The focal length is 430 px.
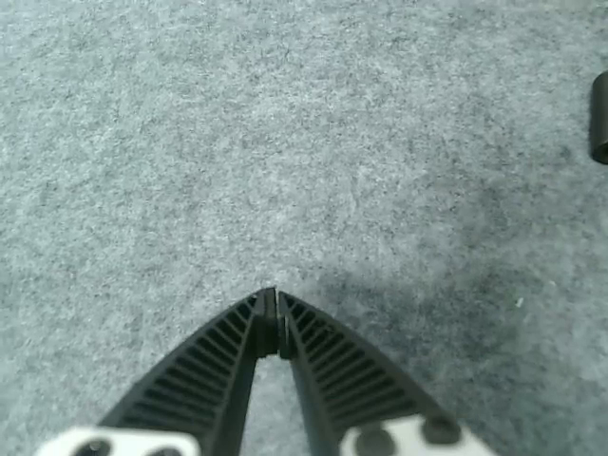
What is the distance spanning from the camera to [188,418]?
0.264 ft

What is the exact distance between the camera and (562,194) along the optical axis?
17.1cm

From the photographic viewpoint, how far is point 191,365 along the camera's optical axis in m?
0.095

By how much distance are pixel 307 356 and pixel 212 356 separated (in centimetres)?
2.2

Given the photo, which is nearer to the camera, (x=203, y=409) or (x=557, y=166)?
(x=203, y=409)

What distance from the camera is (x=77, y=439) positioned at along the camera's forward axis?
0.237ft

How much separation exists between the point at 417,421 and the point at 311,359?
0.098ft

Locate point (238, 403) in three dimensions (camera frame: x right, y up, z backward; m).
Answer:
(-0.013, -0.040, -0.098)

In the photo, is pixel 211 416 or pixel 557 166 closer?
pixel 211 416

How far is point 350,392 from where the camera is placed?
3.37 inches

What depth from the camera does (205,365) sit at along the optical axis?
97mm

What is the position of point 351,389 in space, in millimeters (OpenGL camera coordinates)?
(11, -33, -86)

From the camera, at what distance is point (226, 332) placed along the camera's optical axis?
0.364 ft

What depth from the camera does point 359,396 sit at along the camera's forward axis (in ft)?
0.275

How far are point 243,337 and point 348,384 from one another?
0.031 meters

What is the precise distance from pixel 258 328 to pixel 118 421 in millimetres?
44

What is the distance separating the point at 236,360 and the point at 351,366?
1.02 inches

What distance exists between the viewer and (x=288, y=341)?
0.373 feet

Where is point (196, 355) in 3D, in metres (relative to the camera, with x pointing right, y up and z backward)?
(-0.023, -0.030, -0.100)
